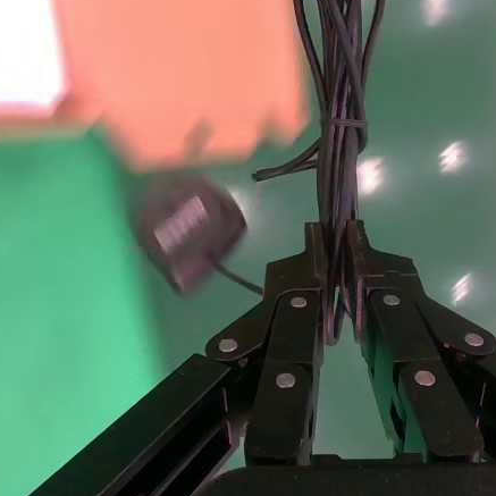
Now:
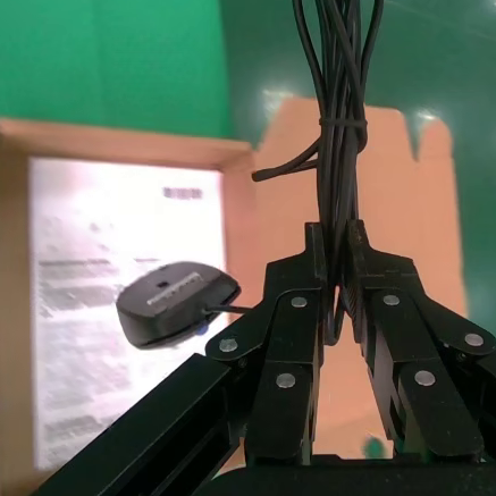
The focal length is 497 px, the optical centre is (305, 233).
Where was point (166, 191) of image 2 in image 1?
out of view
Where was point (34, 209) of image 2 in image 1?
out of view
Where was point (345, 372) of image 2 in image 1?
[181, 70]
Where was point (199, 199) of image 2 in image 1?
out of view
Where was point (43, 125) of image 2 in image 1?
out of view
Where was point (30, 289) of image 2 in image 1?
out of view
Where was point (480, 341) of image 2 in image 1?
on the gripper
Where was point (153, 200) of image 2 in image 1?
out of view
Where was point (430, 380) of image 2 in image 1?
on the gripper
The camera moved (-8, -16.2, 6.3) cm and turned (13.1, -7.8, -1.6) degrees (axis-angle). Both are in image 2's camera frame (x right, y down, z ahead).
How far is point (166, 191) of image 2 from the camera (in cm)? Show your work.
Match in image 1: out of view, so can't triangulate
Depth ≈ 39.8 cm
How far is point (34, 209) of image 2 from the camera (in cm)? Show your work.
Match in image 1: out of view, so can't triangulate
Depth ≈ 33.6 cm
